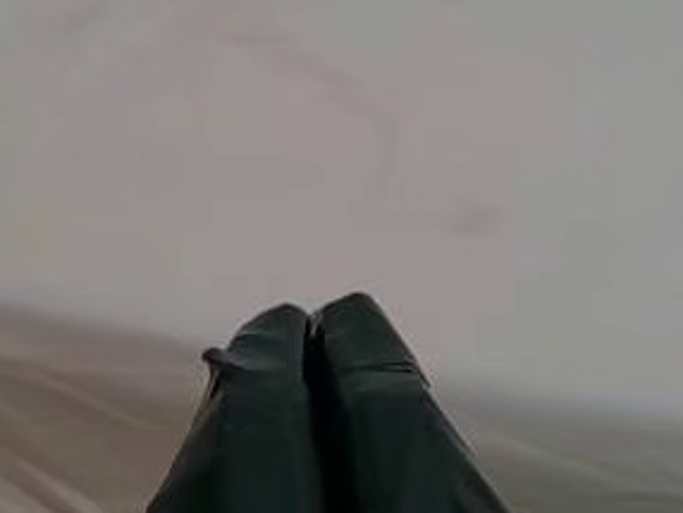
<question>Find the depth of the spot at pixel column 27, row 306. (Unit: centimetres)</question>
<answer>Roughly 53.9 cm.</answer>
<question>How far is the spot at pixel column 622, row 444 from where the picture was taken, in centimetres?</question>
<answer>The spot at pixel column 622, row 444 sits about 49.3 cm away.</answer>
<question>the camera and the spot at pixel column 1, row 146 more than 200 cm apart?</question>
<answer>No.</answer>
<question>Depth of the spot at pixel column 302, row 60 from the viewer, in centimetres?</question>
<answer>The spot at pixel column 302, row 60 sits about 68.6 cm away.</answer>
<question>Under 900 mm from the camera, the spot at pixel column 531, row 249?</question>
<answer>Yes.</answer>
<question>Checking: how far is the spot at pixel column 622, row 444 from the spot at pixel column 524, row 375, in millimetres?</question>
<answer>I'd say 55 mm.</answer>
